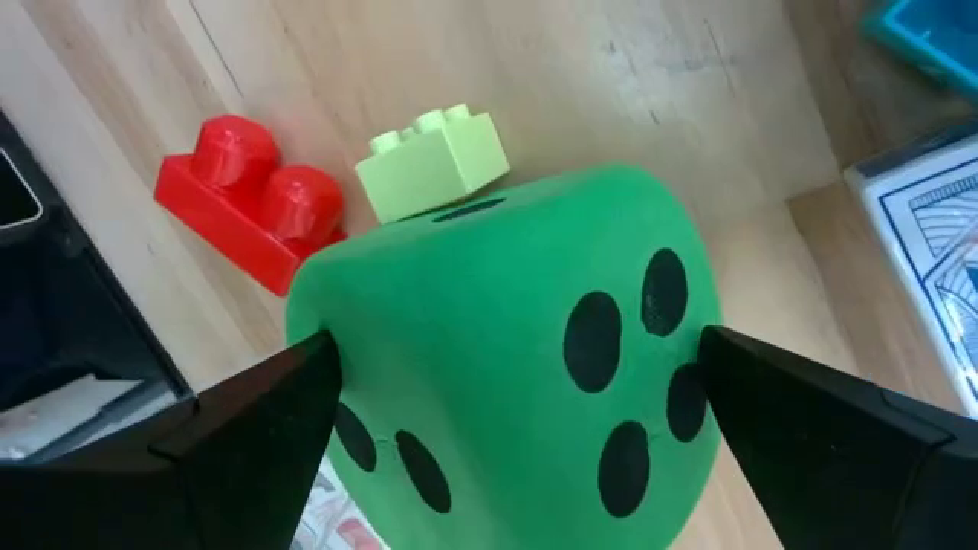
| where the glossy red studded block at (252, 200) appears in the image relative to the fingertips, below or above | above |
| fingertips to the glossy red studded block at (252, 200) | 11.2 centimetres |
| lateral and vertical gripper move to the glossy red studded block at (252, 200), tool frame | left 8.8 centimetres, up 2.0 centimetres |
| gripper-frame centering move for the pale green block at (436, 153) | left 2.3 centimetres, up 4.0 centimetres |
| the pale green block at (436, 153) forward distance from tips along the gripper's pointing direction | 2.6 centimetres |
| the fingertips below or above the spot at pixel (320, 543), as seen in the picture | above |
